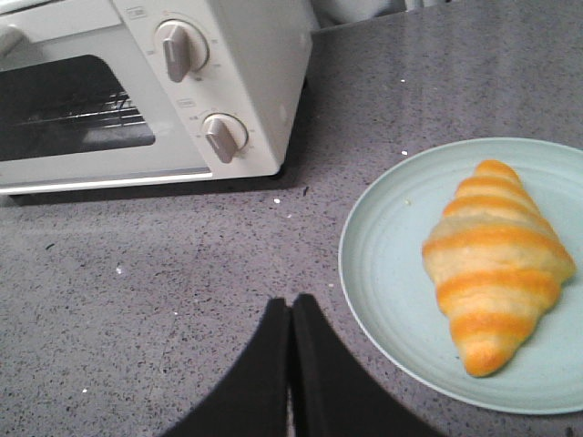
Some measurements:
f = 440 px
Set the gripper width for the striped croissant: how wide is it? No need to be exact. Use a full sentence.
The span of the striped croissant from edge to edge is 0.08 meters.
What's farther from the viewpoint: the pale green plate or the striped croissant? Use a full sentence.
Between the pale green plate and the striped croissant, the greater distance from the camera belongs to the pale green plate.
Judging from the image, how far is the pale green plate at pixel x=382, y=273 from the striped croissant at pixel x=495, y=261? No need to be exact. Use a full sentence.
Measured point to point, the pale green plate and the striped croissant are 0.08 meters apart.
